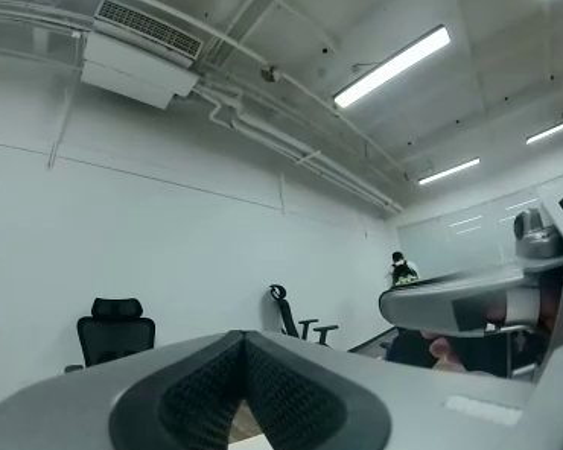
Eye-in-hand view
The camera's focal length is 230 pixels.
From where the picture was taken, pixel [280, 283] is about 12.22 m away.
Relative to pixel [140, 282], pixel [393, 244] is further back by 18.16 m.
A string stretched from pixel [280, 283] to pixel [271, 96] would measure 10.03 m.
Pixel [443, 93] lies at roughly 13.90 m from the camera.
Pixel [254, 215] appears at a camera distance of 12.27 m.
The real-world distance between pixel [254, 215] and pixel [140, 282] is approximately 6.75 m.
Seen from the camera, pixel [254, 187] lies at a depth of 12.88 m.
